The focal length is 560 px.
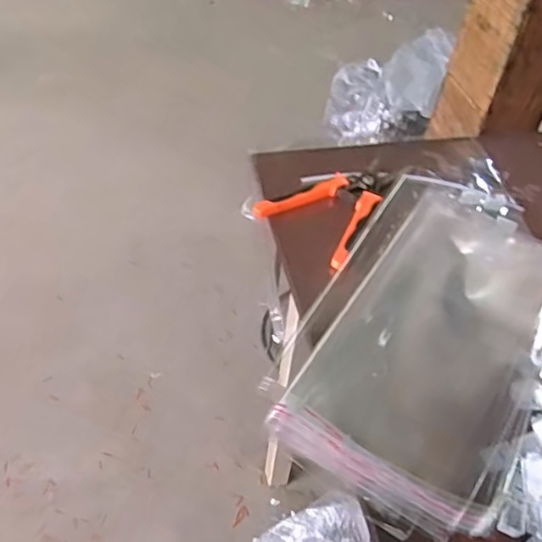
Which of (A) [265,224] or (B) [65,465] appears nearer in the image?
(A) [265,224]

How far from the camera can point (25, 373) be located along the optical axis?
131.4 centimetres

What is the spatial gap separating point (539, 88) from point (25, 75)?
178.7cm

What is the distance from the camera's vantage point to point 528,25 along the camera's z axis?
1262 millimetres

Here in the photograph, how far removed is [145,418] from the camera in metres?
1.242

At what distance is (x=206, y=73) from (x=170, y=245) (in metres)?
0.917

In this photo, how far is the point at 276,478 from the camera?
1141 mm

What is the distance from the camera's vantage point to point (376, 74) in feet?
6.000

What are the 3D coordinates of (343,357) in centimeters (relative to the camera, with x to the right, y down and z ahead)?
(7.2, 8.5, 55.3)

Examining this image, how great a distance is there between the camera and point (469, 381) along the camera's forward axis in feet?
1.733

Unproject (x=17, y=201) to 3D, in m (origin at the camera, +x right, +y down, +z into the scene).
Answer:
(-0.792, -0.218, 1.790)

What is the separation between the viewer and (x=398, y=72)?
1758 millimetres

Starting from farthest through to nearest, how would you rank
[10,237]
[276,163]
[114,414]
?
[10,237], [114,414], [276,163]

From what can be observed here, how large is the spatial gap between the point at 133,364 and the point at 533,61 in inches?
47.70

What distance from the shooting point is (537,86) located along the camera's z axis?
139.2 cm

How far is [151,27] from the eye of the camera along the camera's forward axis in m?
2.493

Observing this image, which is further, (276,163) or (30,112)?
(30,112)

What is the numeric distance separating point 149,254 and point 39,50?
3.812 ft

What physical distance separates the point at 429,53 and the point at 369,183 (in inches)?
48.30

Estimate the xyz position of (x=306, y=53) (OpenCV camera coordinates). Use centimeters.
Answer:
(15.5, -94.3, 243.8)

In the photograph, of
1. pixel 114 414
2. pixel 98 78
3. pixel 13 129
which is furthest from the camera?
pixel 98 78

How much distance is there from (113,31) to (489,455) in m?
2.444

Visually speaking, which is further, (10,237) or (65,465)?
(10,237)
